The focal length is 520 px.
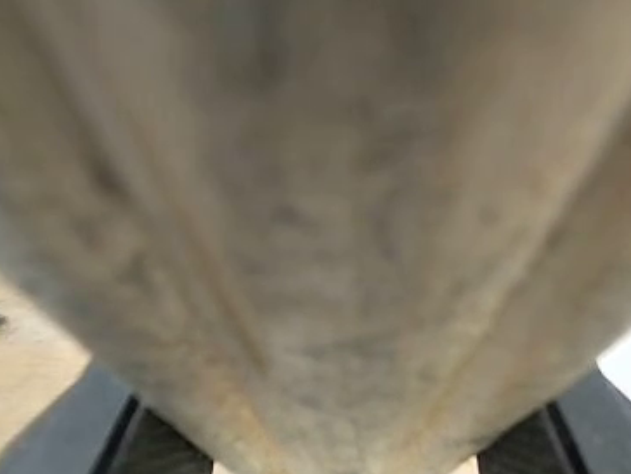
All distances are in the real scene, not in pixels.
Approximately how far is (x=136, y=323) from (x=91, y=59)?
1.07 inches

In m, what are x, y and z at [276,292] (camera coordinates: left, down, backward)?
(0.004, 0.005, -0.051)

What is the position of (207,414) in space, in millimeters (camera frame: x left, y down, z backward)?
(13, 22, -65)

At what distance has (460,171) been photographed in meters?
0.04

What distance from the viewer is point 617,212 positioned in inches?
1.72

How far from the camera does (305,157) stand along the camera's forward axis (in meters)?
0.04

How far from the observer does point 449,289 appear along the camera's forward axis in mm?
50

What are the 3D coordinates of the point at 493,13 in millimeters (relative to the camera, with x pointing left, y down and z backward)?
(-12, -15, -35)

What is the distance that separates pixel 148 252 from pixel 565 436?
0.05m

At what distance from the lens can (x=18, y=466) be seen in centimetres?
6.0

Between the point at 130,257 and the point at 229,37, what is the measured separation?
23mm

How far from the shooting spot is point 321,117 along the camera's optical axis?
38mm

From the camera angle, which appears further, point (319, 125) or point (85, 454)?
point (85, 454)

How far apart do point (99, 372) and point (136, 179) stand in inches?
1.41

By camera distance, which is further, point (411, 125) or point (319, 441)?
point (319, 441)

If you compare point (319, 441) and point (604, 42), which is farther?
point (319, 441)

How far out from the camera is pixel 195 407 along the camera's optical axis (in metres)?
0.07

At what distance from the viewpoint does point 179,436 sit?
7.2cm

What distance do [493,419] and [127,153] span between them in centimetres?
5.4

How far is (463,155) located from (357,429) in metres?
0.04

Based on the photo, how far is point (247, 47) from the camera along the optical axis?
37 mm
